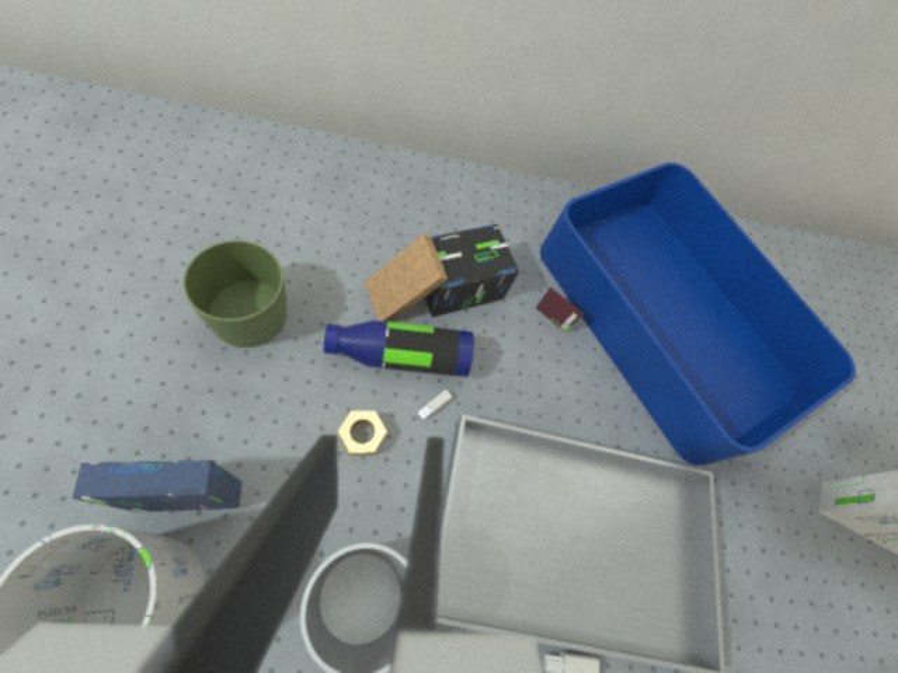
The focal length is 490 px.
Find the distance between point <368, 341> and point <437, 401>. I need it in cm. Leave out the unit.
9.3
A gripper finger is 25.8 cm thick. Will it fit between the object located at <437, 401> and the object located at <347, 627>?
no
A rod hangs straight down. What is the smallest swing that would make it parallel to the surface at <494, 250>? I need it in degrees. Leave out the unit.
90
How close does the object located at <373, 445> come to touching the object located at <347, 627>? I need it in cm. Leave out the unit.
8.3
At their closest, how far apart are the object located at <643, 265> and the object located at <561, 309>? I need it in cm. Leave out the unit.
1.7
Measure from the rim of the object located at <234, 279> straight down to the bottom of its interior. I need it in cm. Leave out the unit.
6.6
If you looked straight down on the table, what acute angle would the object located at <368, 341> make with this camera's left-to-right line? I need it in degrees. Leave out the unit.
3
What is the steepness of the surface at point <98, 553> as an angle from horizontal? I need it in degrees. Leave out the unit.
88
